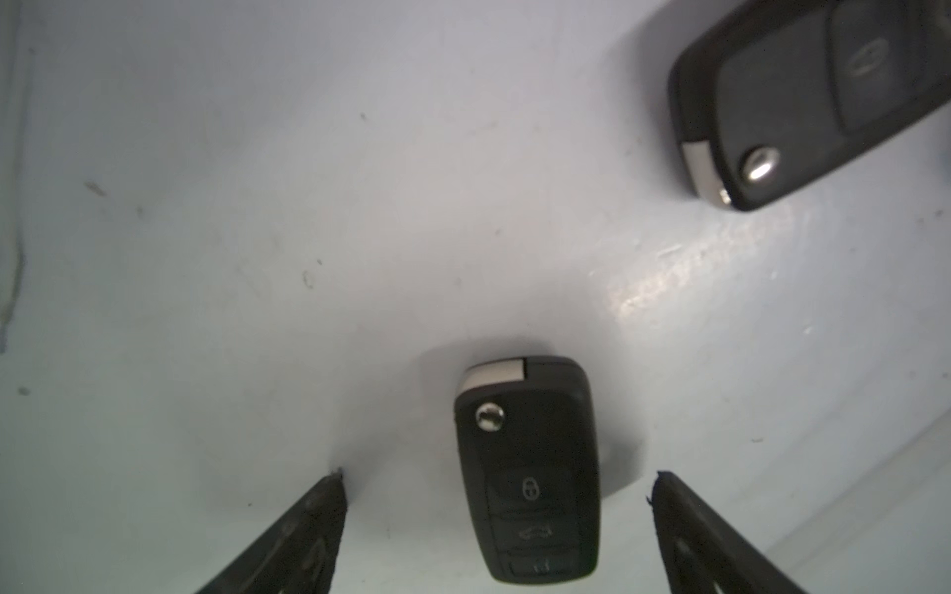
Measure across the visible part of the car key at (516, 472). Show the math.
Physical span ≈ 3.2 cm
Opposite edges: (463, 479), (598, 463)
Span in the image = √((598 - 463)² + (479 - 463)²) = 136 px
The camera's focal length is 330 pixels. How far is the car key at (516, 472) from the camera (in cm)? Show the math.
Distance from the camera = focal length × physical span / span in the image = 330 × 3.2 / 136 = 7.8 cm
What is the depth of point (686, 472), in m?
0.101
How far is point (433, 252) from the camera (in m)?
0.076
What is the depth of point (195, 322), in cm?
7.8
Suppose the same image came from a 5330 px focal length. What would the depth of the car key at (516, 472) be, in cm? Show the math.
Distance from the camera = focal length × physical span / span in the image = 5330 × 3.2 / 136 = 125.4 cm
